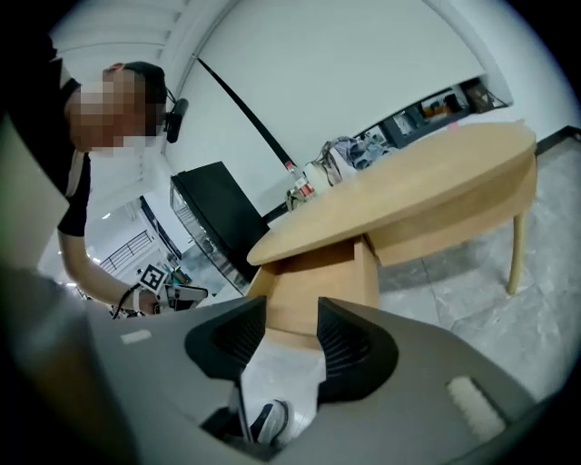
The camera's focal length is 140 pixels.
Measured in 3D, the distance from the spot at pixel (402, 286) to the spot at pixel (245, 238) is 88.9 cm.
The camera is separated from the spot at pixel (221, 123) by 112.2 cm.
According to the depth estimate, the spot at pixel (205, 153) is 140.6 cm from the camera.
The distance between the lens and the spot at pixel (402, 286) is 45.7 cm.
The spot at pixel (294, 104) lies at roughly 85.3 cm from the camera.
